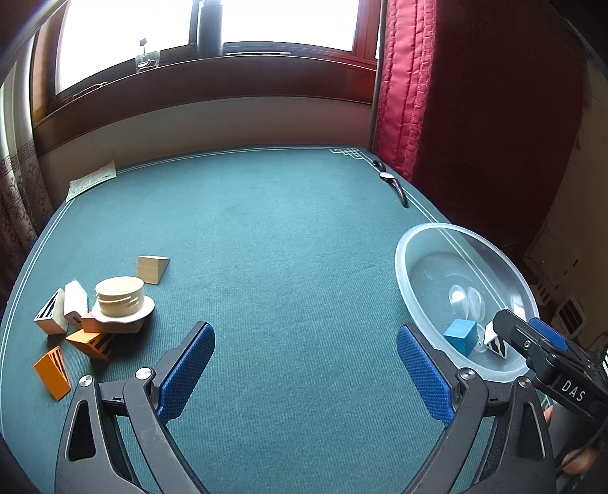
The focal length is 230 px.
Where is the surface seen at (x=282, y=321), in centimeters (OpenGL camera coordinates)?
(-1.9, -5.7, -20.0)

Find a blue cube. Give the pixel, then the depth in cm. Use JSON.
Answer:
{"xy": [460, 336], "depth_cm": 18.0}

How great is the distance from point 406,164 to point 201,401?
52.9 centimetres

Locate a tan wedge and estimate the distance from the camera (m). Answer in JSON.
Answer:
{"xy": [151, 269], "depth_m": 0.209}

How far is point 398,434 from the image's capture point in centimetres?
13.1

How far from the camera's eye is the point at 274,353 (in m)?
0.178

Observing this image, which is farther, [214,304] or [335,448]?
[214,304]

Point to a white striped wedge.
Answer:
(51, 315)

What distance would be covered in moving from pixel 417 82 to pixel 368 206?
300 millimetres

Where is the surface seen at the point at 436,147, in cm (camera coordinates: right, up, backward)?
(27.6, 22.9, -39.2)

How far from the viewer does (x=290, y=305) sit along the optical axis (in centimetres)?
21.3

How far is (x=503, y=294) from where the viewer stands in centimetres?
24.1

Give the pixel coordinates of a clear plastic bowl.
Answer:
[402,274]

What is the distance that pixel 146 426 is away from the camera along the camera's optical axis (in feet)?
0.130

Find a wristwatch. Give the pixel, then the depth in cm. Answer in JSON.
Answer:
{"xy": [394, 183], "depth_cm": 39.8}

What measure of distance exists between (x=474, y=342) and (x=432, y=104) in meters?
0.420

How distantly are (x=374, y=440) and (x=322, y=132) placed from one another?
649 millimetres

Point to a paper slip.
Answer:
(91, 184)

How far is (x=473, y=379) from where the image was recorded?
0.058 metres

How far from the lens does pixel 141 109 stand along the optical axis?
1.248ft

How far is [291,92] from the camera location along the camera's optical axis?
0.480 m

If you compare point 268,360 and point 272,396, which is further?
point 268,360

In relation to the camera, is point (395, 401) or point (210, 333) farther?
point (395, 401)
